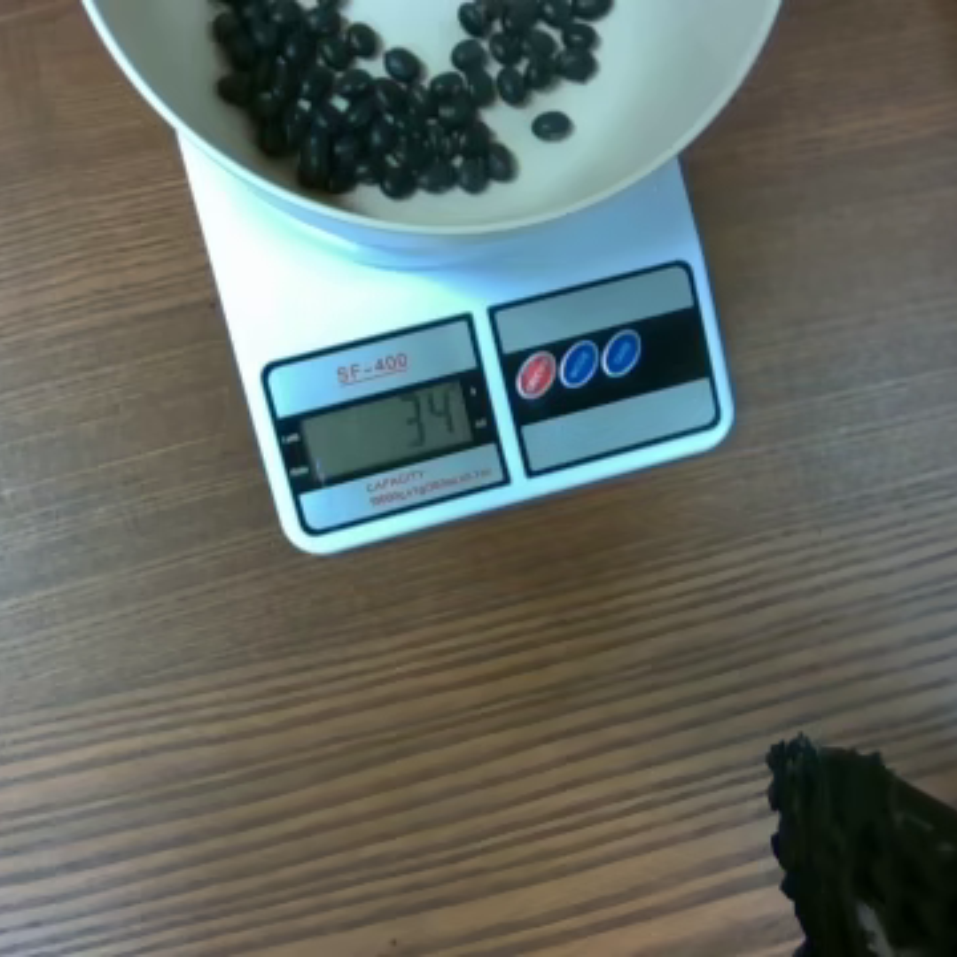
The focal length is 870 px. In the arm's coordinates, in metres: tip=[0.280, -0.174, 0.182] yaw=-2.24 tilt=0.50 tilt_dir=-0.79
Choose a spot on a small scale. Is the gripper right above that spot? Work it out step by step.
Small scale: at (487, 381)
Spot straight below the gripper: (357, 603)
Error right in the picture ≈ 0.040 m
Error up in the picture ≈ 0.071 m
Picture right, in the arm's axes = (cos(yaw), sin(yaw)) = (cos(-2.24), sin(-2.24)) = (-0.620, -0.784)
Picture up, in the arm's axes = (-sin(yaw), cos(yaw)) = (0.784, -0.620)
Move = error right × picture right + error up × picture up = 0.040 × (-0.620, -0.784) + 0.071 × (0.784, -0.620) = (0.031, -0.075) m
New position = tip + move = (0.280, -0.174) + (0.031, -0.075) = (0.311, -0.249) m
Length of the move = √(0.031² + (-0.075)²) = 0.081 m
Lined up (within 0.02 m)? 0.081 ≥ 0.02, so no
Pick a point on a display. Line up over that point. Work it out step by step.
Display: at (405, 426)
Spot straight below the gripper: (357, 603)
Error right in the picture ≈ 0.015 m
Error up in the picture ≈ 0.057 m
Picture right, in the arm's axes = (cos(yaw), sin(yaw)) = (cos(-2.24), sin(-2.24)) = (-0.620, -0.784)
Picture up, in the arm's axes = (-sin(yaw), cos(yaw)) = (0.784, -0.620)
Move = error right × picture right + error up × picture up = 0.015 × (-0.620, -0.784) + 0.057 × (0.784, -0.620) = (0.035, -0.047) m
New position = tip + move = (0.280, -0.174) + (0.035, -0.047) = (0.315, -0.221) m
Length of the move = √(0.035² + (-0.047)²) = 0.059 m
Lined up already (within 0.02 m)? 0.059 ≥ 0.02, so no
